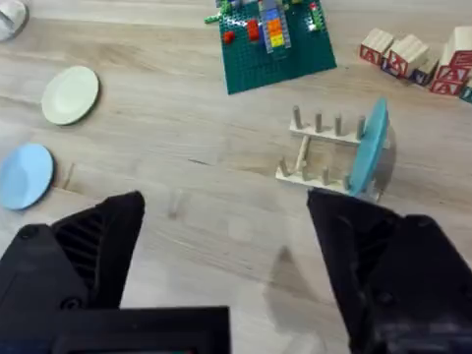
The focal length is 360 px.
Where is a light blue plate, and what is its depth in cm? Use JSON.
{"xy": [26, 171], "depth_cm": 60.5}
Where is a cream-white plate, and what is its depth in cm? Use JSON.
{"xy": [69, 97], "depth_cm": 63.1}
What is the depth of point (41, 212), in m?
0.57
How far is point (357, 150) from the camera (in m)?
0.46
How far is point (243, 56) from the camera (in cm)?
55.5
